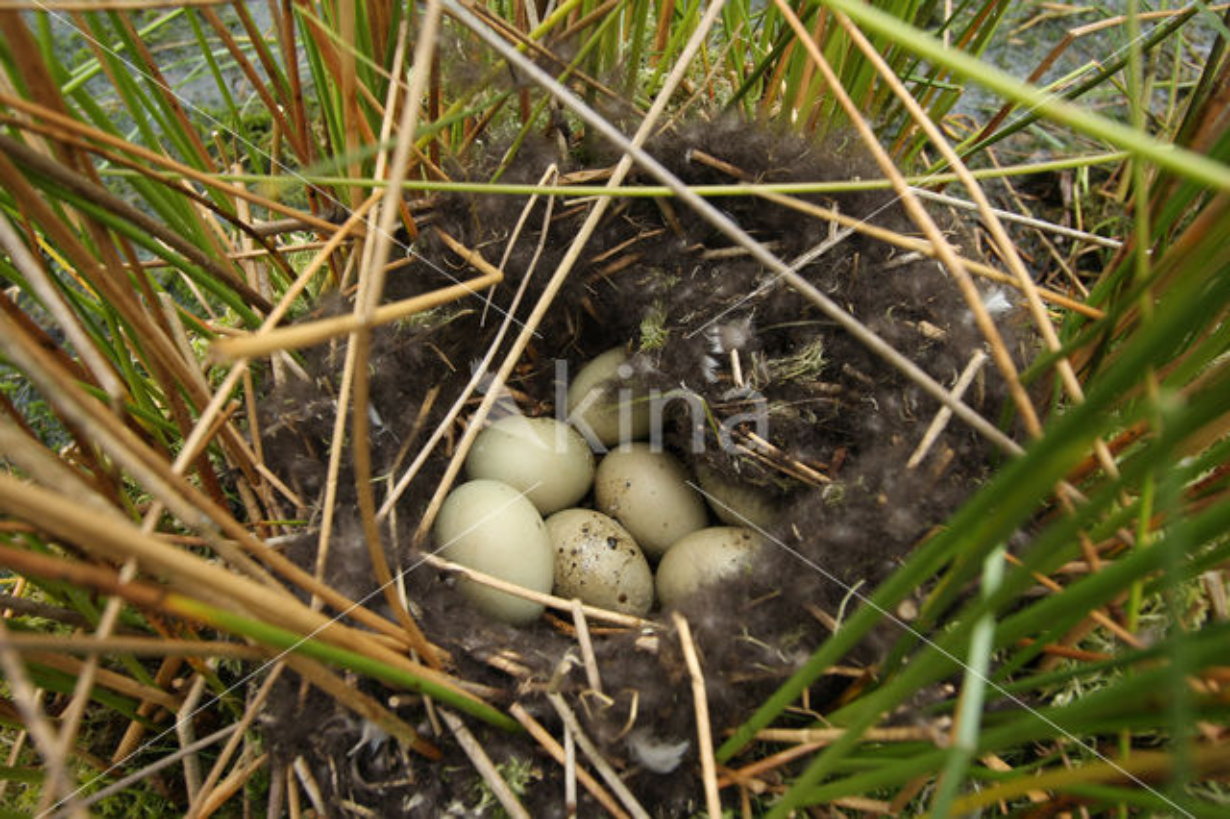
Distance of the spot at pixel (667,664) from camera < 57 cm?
yes

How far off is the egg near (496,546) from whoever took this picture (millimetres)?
341

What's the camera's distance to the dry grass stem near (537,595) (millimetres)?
342

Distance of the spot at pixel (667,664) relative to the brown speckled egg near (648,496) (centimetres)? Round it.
10

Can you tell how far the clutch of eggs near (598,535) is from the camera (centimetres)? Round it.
37

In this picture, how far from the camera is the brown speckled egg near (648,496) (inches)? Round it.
15

